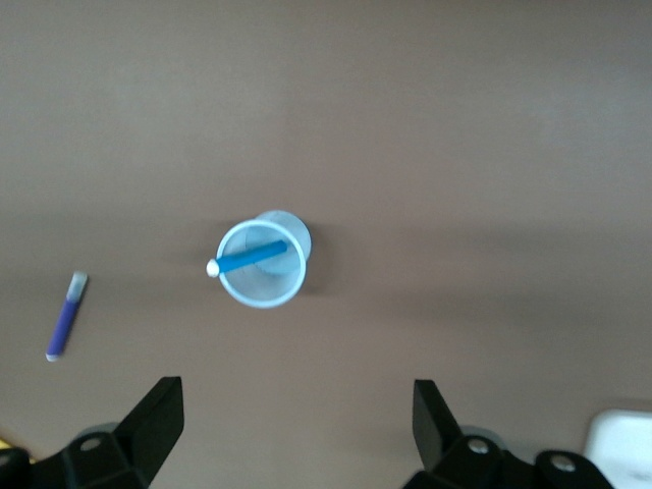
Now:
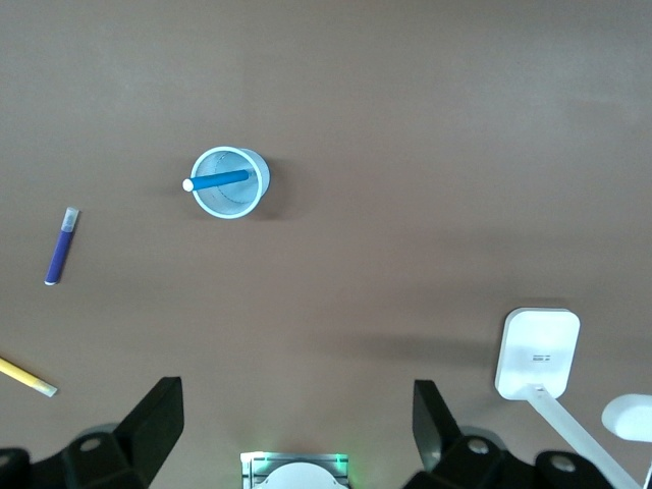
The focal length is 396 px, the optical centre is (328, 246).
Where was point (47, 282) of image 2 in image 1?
[48, 355]
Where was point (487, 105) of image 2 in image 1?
[584, 165]
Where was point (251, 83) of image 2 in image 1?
[293, 134]
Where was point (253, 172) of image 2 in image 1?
[292, 245]
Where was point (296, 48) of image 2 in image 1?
[350, 94]
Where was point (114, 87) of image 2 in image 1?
[132, 137]
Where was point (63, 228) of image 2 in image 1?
[68, 298]
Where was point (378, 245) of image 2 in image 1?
[439, 327]
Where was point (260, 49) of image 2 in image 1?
[305, 95]
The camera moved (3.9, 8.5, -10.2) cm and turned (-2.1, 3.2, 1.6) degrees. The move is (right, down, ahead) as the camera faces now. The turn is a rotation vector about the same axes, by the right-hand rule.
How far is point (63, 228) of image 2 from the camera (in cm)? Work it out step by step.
Match in image 1: (68, 298)
Lens distortion: small
With the camera's turn undone = (68, 298) rotated by (2.1, -3.2, -1.6) degrees = (38, 293)
Parallax in y = 293 - 228 = 65 px
Pixels from centre = 293 - 246 = 47 px
Depth = (focal length * move down - pixels from centre * move ahead) / parallax = (396 * 8.5 - 47 * (-10.2)) / 65 = (3366 - (-479.4)) / 65 = 3845.4 / 65 = 59.2 cm
